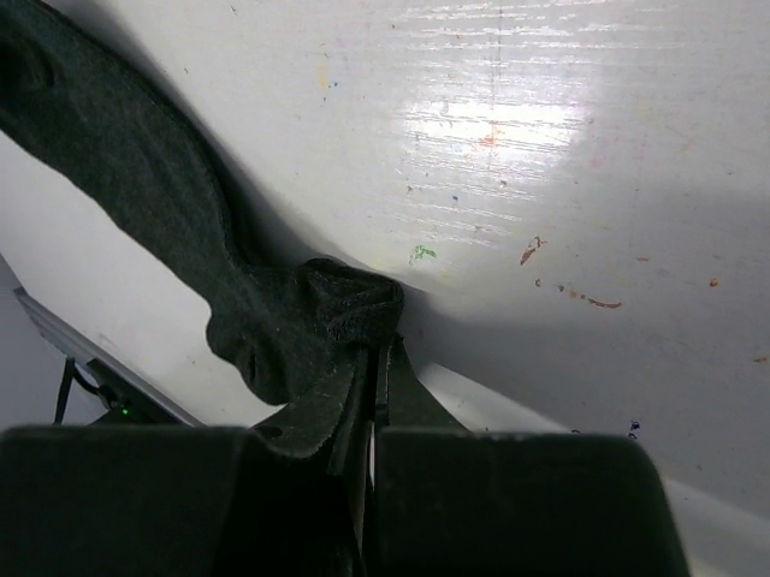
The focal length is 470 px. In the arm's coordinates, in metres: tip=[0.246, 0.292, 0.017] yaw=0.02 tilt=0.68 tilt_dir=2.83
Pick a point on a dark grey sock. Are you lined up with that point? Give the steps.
Dark grey sock: at (81, 111)
Spot straight below the gripper: (392, 331)
Gap right in the image ~ -0.153 m
Gap up in the image ~ 0.045 m
Image right, in the arm's axes = (cos(yaw), sin(yaw)) = (cos(0.02), sin(0.02)) = (1.000, 0.020)
Image up, in the arm's axes = (-sin(yaw), cos(yaw)) = (-0.020, 1.000)
Move = gap right * image right + gap up * image up = -0.153 * (1.000, 0.020) + 0.045 * (-0.020, 1.000) = (-0.154, 0.042) m
Goal = tip + move = (0.246, 0.292) + (-0.154, 0.042) = (0.092, 0.334) m
Length of the move = sqrt((-0.154)**2 + 0.042**2) = 0.160 m
Lined up (within 0.02 m)? 0.160 >= 0.02, so no
